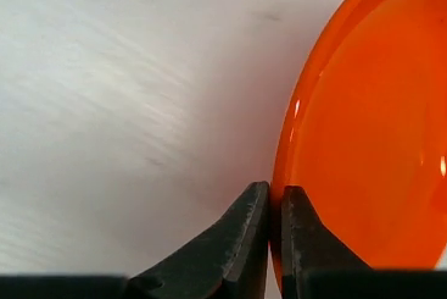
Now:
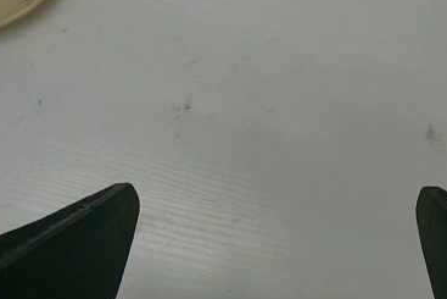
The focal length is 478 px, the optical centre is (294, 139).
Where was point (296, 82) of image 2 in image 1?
hidden
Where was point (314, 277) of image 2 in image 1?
hidden
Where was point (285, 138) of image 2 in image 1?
hidden
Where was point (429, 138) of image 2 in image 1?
out of view
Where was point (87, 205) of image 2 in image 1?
on the gripper
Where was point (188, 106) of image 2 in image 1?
[273, 17]
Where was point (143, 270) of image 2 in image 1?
[159, 226]
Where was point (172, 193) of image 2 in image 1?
[223, 131]
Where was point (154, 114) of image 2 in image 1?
[226, 12]
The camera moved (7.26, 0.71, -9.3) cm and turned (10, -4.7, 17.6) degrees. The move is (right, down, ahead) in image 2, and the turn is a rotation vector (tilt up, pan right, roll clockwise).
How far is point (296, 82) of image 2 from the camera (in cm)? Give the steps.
Match in image 1: hidden, so can't triangulate
Depth by eye ~ 36.0 cm
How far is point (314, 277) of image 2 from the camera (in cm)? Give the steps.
Match in image 1: hidden, so can't triangulate
Depth by eye ~ 32.6 cm
